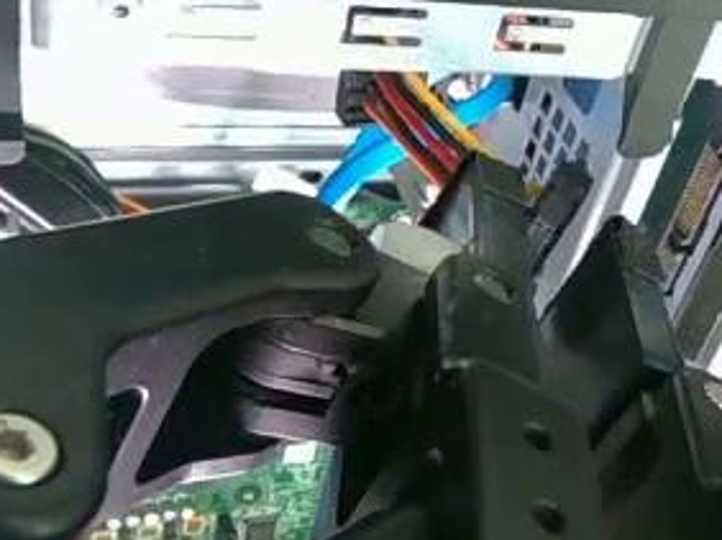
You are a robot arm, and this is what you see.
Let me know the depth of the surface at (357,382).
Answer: 120 mm.
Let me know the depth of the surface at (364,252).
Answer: 122 mm.
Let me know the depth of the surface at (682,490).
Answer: 109 mm.
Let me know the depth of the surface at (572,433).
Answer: 96 mm.
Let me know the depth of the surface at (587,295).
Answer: 148 mm.
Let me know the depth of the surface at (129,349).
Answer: 93 mm.
